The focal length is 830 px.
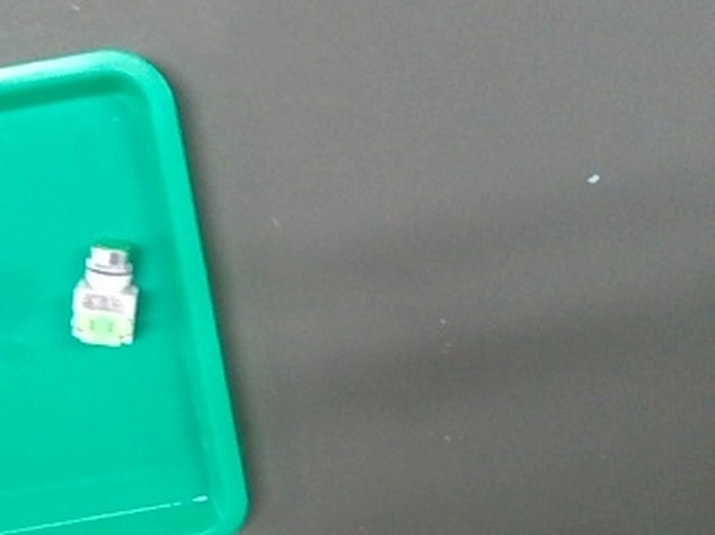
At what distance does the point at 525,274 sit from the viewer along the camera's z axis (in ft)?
1.896

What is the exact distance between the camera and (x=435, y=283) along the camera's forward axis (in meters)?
0.569

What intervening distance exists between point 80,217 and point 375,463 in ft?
0.874

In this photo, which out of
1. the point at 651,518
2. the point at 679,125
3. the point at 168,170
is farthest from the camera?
the point at 651,518

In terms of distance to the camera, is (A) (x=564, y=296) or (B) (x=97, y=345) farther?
(A) (x=564, y=296)

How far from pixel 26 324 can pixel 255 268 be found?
156mm

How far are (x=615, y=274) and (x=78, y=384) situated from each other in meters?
0.371

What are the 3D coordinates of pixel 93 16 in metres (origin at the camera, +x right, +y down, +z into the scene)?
(-0.158, -0.150, 0.496)

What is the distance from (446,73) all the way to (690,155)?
0.563 feet

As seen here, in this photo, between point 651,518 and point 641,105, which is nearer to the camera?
point 641,105

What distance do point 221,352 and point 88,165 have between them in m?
0.149

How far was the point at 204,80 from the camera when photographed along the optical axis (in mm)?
515

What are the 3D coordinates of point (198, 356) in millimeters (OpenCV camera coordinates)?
(-102, 57, 523)

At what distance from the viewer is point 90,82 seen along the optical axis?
19.30 inches

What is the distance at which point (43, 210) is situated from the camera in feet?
1.685

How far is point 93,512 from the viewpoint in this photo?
22.15 inches

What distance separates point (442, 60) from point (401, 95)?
3.2cm

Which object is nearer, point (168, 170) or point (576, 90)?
point (168, 170)

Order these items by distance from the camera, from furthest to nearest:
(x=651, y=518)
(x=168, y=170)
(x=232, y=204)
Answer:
(x=651, y=518)
(x=232, y=204)
(x=168, y=170)

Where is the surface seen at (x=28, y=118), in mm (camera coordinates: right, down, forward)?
(-202, -92, 500)

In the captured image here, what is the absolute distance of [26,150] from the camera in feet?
1.653

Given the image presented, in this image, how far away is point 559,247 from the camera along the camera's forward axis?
57.8 cm

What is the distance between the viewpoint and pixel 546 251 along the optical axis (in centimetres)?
57.7
